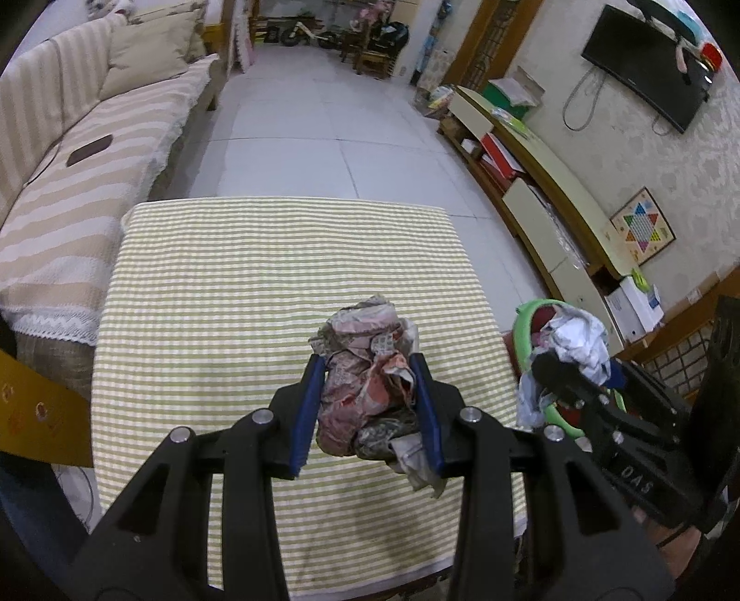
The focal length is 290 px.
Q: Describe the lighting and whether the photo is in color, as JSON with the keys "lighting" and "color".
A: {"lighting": "moderate indoor light", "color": true}
Q: I need to know which of the spot seen at column 577, row 342 and the crumpled reddish printed wad seen at column 366, row 379 is farther from the camera. Format: JSON
A: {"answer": "spot seen at column 577, row 342"}
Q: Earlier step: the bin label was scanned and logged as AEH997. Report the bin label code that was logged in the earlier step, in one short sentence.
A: The logged bin label code was AEH997.
Q: Measure the crumpled reddish printed wad seen at column 366, row 379 to pixel column 356, row 256, straight line. (Unit: inches) Format: JSON
A: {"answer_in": 11.5}
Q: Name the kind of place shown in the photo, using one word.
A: Indoors
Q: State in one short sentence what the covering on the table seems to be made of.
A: The table covering seems to be made of checked fabric.
Q: Length of the straight line joining the spot seen at column 577, row 342 and pixel column 518, row 156 (inches)? Format: JSON
A: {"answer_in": 55.7}
